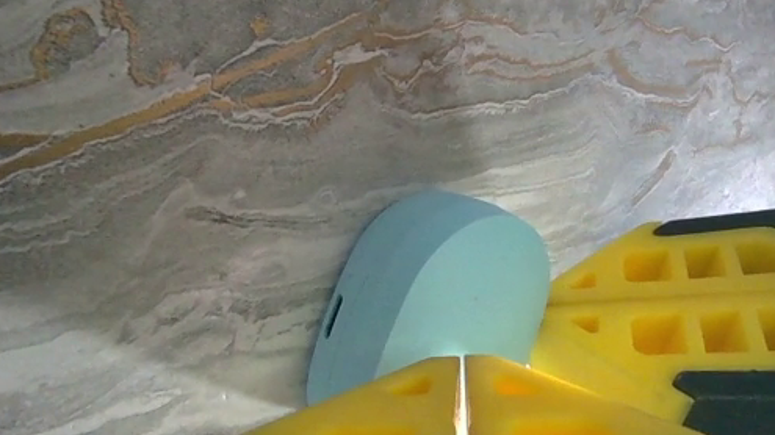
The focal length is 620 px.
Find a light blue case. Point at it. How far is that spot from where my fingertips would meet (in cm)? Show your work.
Where the fingertips would meet: pixel (459, 388), depth ≈ 9.3 cm
Light blue case: pixel (436, 298), depth ≈ 10.7 cm
Ahead = object depth - fingertip depth = 10.7 - 9.3 = 1.4 cm
Right of the fingertips ≈ -0.4 cm
Down from the fingertips ≈ -1.0 cm
Total distance = sqrt(ahead^2 + right^2 + down^2) = sqrt(1.4^2 + (-0.4)^2 + (-1.0)^2) = 1.8 cm
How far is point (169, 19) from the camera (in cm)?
9.2
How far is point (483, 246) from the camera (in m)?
0.11
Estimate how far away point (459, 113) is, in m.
0.13
